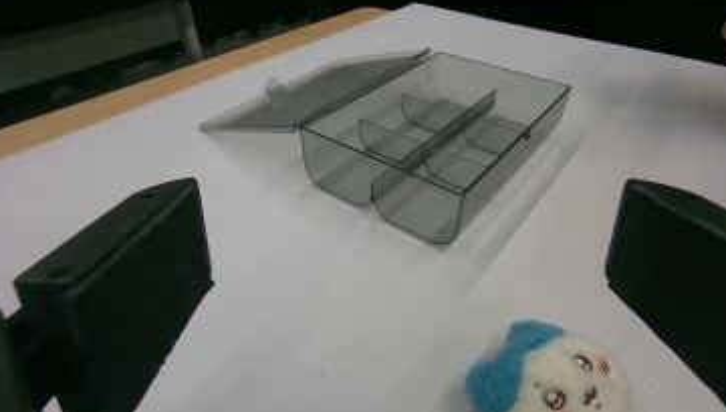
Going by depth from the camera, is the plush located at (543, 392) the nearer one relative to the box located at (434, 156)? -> yes
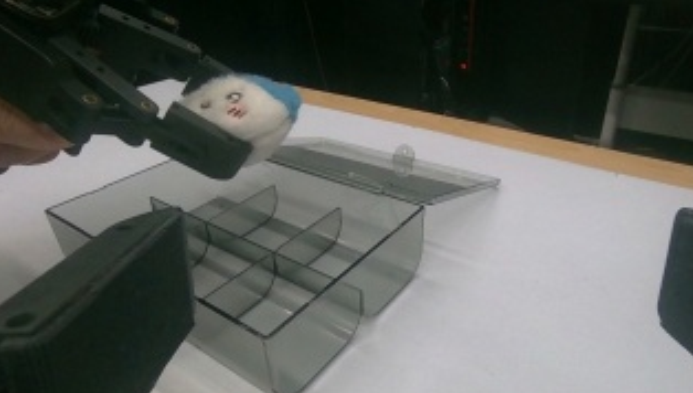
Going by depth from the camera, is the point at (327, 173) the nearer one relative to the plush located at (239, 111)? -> no
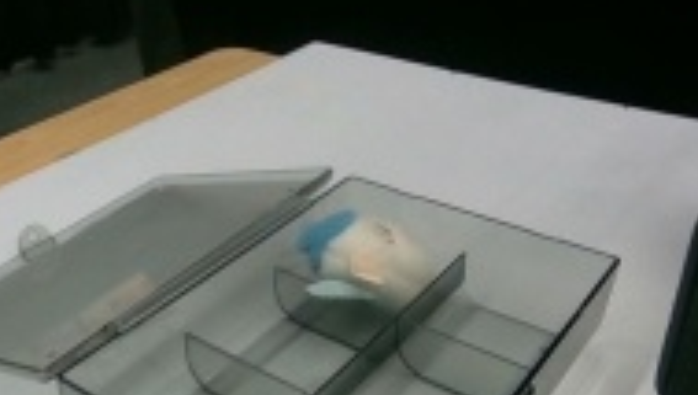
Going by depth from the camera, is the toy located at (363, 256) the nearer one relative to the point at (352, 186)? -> yes
